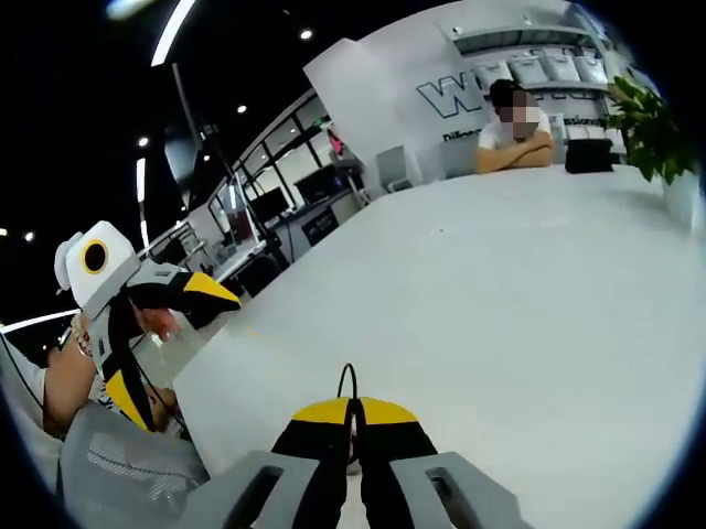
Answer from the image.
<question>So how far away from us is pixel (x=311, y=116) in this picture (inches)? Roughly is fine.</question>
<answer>117 inches</answer>
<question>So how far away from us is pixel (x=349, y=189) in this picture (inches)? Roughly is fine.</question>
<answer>101 inches</answer>
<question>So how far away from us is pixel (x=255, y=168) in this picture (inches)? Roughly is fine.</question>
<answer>157 inches</answer>
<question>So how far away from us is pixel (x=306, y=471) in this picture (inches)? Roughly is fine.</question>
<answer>2 inches</answer>
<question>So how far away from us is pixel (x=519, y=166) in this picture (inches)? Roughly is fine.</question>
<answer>27 inches</answer>
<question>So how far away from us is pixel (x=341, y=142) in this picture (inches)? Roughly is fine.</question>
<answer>90 inches</answer>
